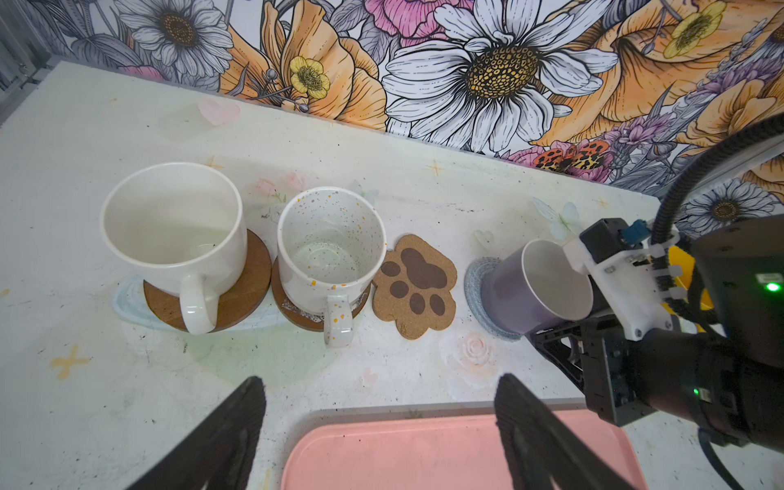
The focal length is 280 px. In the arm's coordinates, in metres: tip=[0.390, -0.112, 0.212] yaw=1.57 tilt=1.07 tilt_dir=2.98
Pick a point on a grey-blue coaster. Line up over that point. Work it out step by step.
Grey-blue coaster: pixel (477, 288)
Spot straight below the gripper: (319, 417)
Offset right in the picture ≈ 0.187 m
Offset up in the picture ≈ 0.134 m
Picture right, in the arm's axes = (cos(yaw), sin(yaw)) = (cos(1.57), sin(1.57)) = (0.001, 1.000)
Picture up, in the arm's axes = (-sin(yaw), cos(yaw)) = (-1.000, 0.001)
Move = offset right × picture right + offset up × picture up = 0.187 × (0.001, 1.000) + 0.134 × (-1.000, 0.001) = (-0.134, 0.187) m
Target = tip + move = (0.390, -0.112) + (-0.134, 0.187) = (0.256, 0.075) m
Distance to move = √((-0.134)² + 0.187²) = 0.230 m
Lined up to begin with (within 0.02 m)? 0.230 ≥ 0.02, so no
